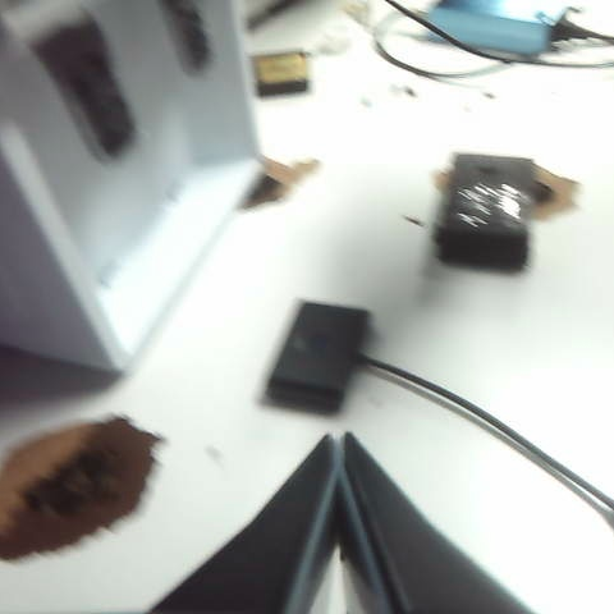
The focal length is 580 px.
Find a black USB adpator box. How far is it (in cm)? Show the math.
Position in the image: (316, 363)
Opposite edges: (299, 405), (339, 306)
Apparent span = sqrt((339 - 299)^2 + (405 - 306)^2) = 107 px
True span: about 6.7 cm
Depth = focal length * true span / apparent span = 580 * 6.7 / 107 = 36.3 cm
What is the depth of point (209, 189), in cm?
46.5
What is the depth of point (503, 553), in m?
0.291
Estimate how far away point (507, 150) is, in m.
0.515
